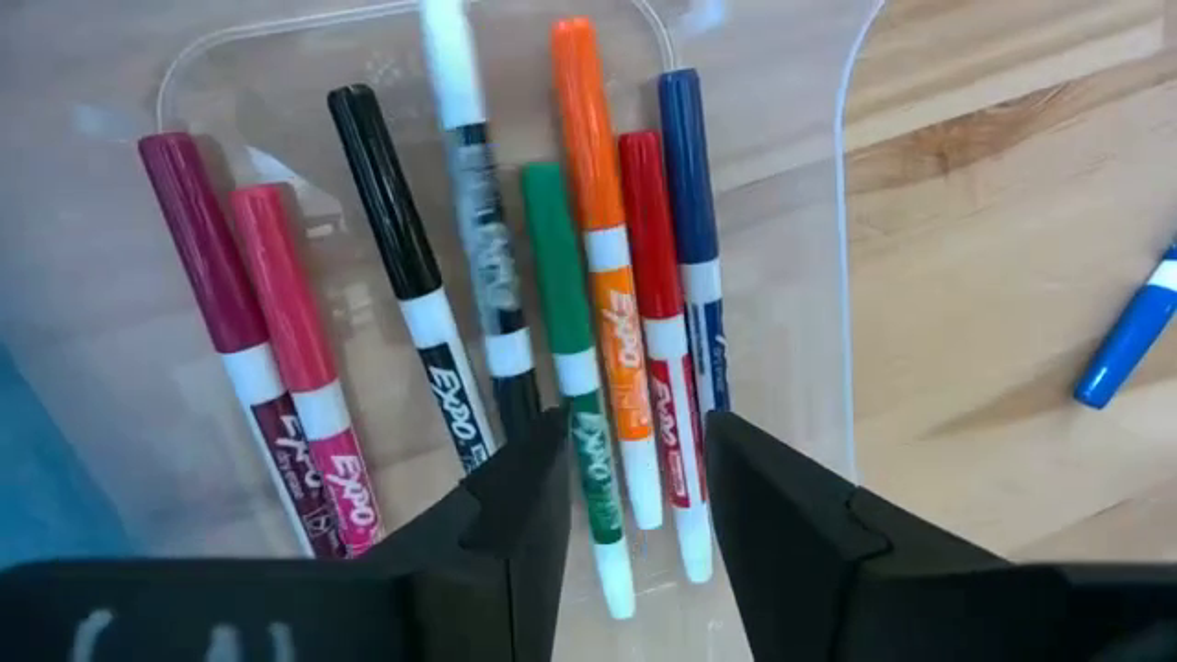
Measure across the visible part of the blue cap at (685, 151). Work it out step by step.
Actual span ≈ 4.6 cm
Edges: (676, 70), (698, 262)
Span in pixels = sqrt((698 - 676)^2 + (262 - 70)^2) = 193 px
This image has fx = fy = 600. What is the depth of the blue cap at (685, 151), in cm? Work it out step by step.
Distance = focal length * actual span / span in pixels = 600 * 4.6 / 193 = 14.3 cm
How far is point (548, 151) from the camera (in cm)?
14.9
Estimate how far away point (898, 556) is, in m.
0.059
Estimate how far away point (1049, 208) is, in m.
0.193
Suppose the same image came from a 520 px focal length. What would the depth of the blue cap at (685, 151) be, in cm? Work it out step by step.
Distance = focal length * actual span / span in pixels = 520 * 4.6 / 193 = 12.4 cm
